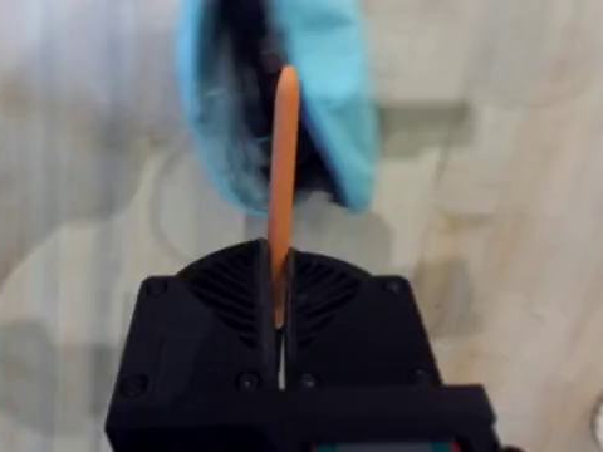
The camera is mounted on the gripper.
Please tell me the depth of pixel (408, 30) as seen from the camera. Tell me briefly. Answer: From the lens, pixel (408, 30) is about 311 mm away.
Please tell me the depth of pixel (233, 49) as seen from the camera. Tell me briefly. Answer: From the lens, pixel (233, 49) is about 285 mm away.
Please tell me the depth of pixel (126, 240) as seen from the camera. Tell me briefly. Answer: From the lens, pixel (126, 240) is about 361 mm away.
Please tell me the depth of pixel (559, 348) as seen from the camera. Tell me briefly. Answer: From the lens, pixel (559, 348) is about 380 mm away.
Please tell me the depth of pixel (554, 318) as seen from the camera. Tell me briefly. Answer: From the lens, pixel (554, 318) is about 372 mm away.
